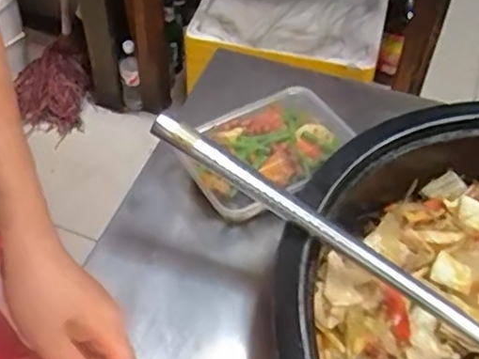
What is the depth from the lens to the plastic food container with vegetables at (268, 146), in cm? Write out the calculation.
Edges: (199, 189), (330, 107)
True size parallel to the image plane ~ 16.1 cm
Size in the image = sqrt((330 - 199)**2 + (189 - 107)**2) = 155 px
Focal length ~ 640 px
Distance from the camera = focal length * true size / size in the image = 640 * 16.1 / 155 = 66.5 cm
